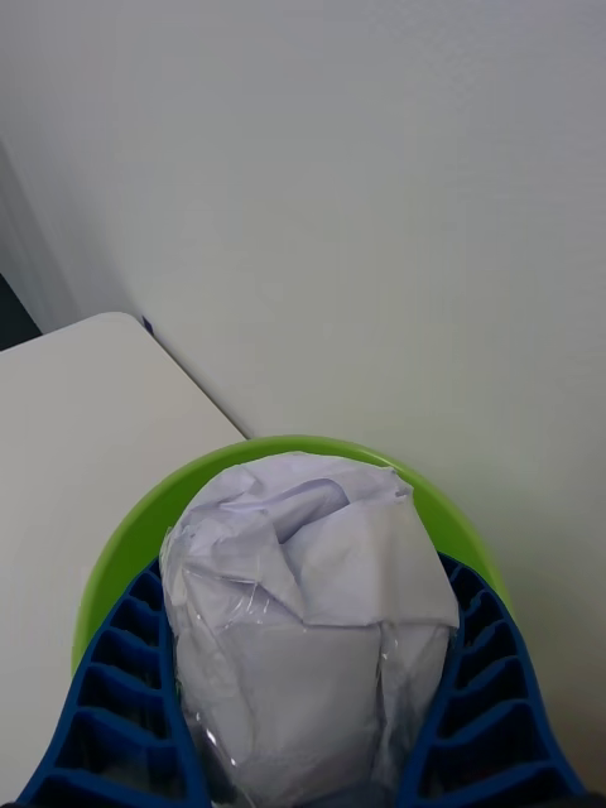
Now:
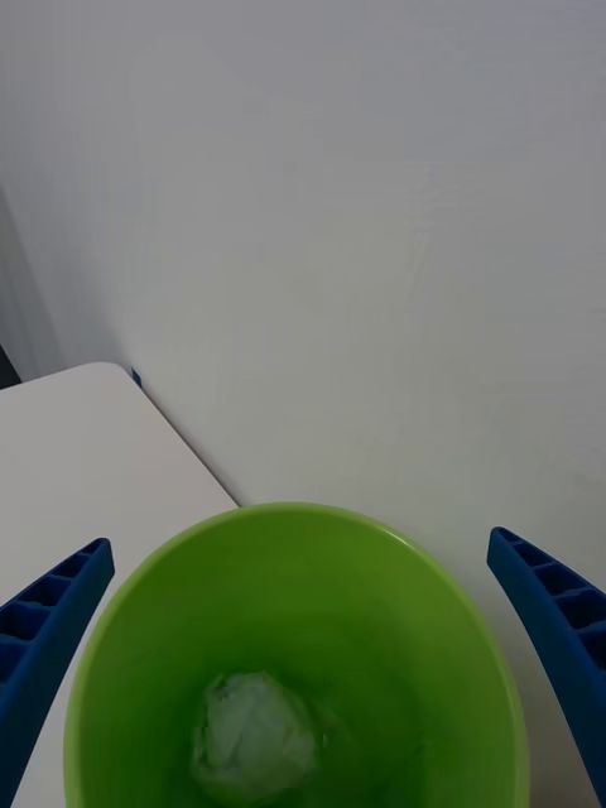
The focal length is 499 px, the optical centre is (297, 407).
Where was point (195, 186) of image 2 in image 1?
[181, 115]
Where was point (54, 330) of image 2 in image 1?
[68, 283]
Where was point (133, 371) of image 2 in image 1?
[144, 320]
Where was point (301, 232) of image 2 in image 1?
[290, 155]
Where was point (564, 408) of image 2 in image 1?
[566, 323]
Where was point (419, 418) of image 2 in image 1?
[420, 345]
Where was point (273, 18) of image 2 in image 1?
out of view
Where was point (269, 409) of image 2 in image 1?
[274, 347]
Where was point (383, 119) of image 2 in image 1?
[364, 12]
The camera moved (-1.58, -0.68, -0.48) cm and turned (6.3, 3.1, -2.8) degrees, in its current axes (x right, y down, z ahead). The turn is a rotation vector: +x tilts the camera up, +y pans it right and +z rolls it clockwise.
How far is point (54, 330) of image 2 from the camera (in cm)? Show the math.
Same point in image 1: (68, 283)
Lens distortion: small
Without the rotation = (68, 283) rotated by (-6.3, -3.1, 2.8) degrees = (45, 326)
Shift in x = 45 − 54 = -9 px, too small to triangulate
Depth by eye ≈ 97.1 cm
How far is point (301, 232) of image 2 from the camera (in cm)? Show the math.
Same point in image 1: (290, 155)
Lens distortion: small
Without the rotation = (290, 155) rotated by (-6.3, -3.1, 2.8) degrees = (274, 219)
Shift in x = 274 − 301 = -27 px
Pixels from centre = 274 − 297 = -23 px
Depth = (focal length × move right − pixels from centre × move ahead) ÷ shift = (499 × (-1.58) − (-23) × (-0.48)) ÷ (-27) = (-788.42 − 11.04) ÷ (-27) = -799.46 ÷ (-27) = 29.6 cm
